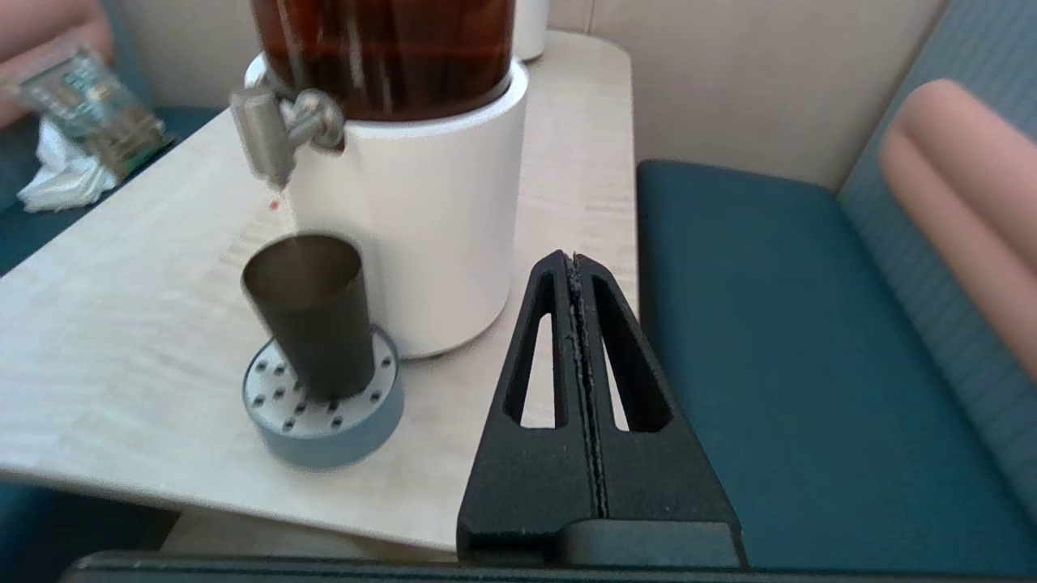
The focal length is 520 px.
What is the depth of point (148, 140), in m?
1.214
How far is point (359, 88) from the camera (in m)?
0.335
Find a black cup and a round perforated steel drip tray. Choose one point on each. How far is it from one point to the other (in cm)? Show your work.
Black cup: pixel (304, 272), depth ≈ 38.3 cm
Round perforated steel drip tray: pixel (318, 434), depth ≈ 38.5 cm
Difference across the image ≈ 12.0 cm
Depth difference = 38.5 − 38.3 = 0.2 cm
Total distance = √(difference across the image² + depth difference²) = √(12.0² + 0.2²) = 12.0 cm
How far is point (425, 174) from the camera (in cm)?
36.5
